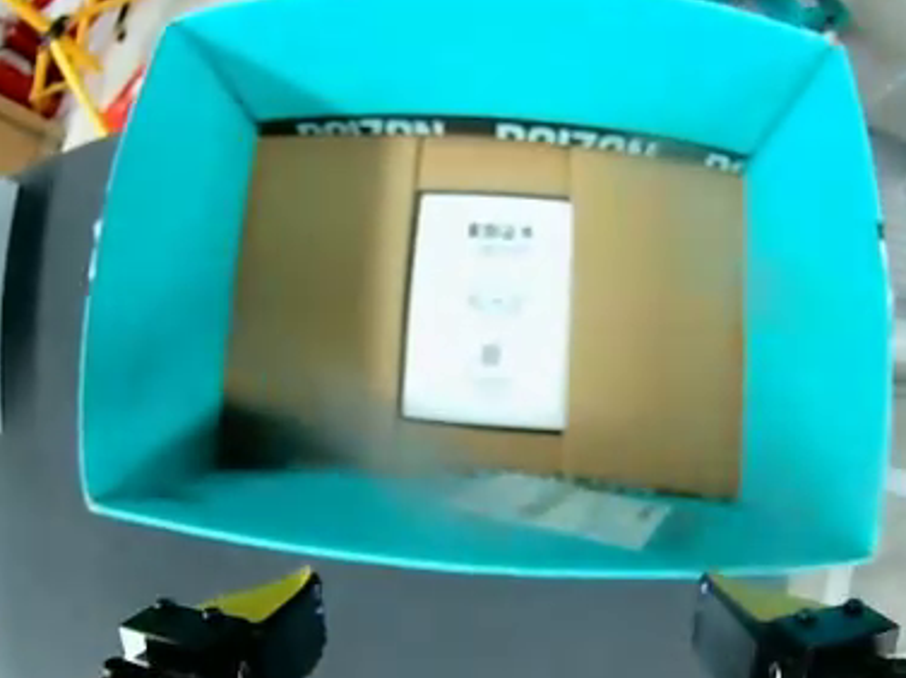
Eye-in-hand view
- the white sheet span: 163 mm
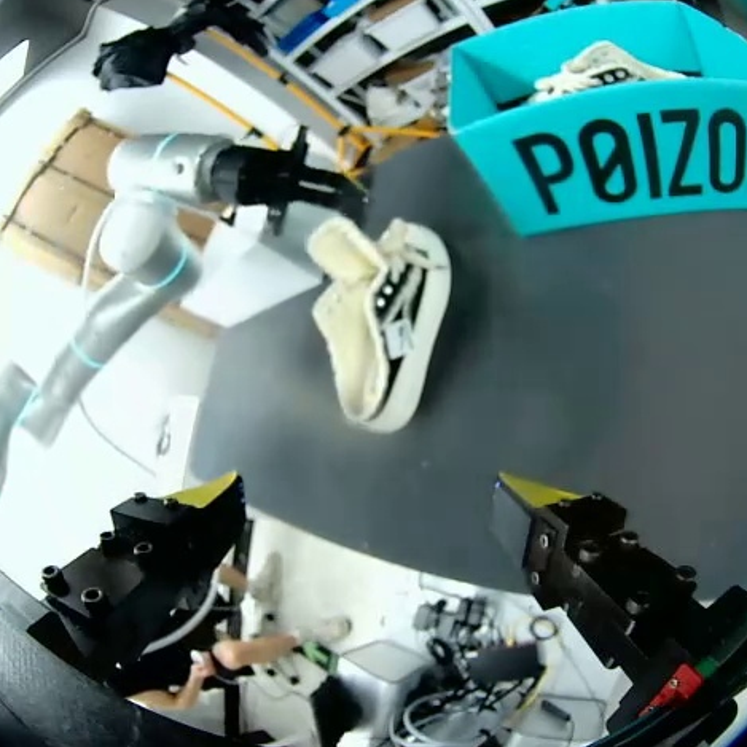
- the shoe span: 221 mm
